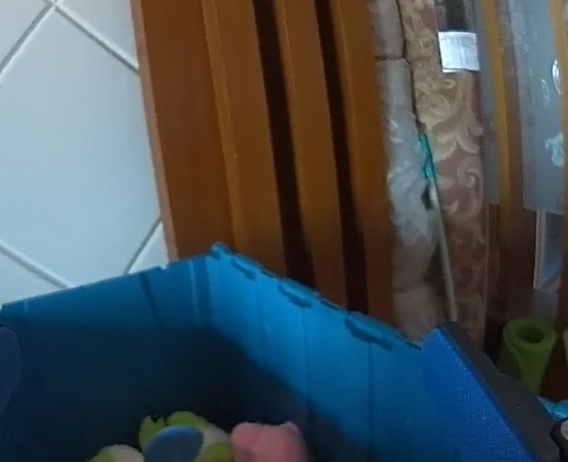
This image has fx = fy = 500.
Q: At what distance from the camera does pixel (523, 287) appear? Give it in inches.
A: Approx. 55.9 in.
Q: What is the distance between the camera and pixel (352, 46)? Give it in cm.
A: Approx. 98.2 cm.
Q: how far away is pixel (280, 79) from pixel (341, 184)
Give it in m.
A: Approx. 0.266 m.
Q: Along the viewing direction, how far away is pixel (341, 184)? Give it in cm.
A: Approx. 106.4 cm.
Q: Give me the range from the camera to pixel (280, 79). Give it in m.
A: Approx. 0.931 m.
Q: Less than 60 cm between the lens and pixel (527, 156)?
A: No.
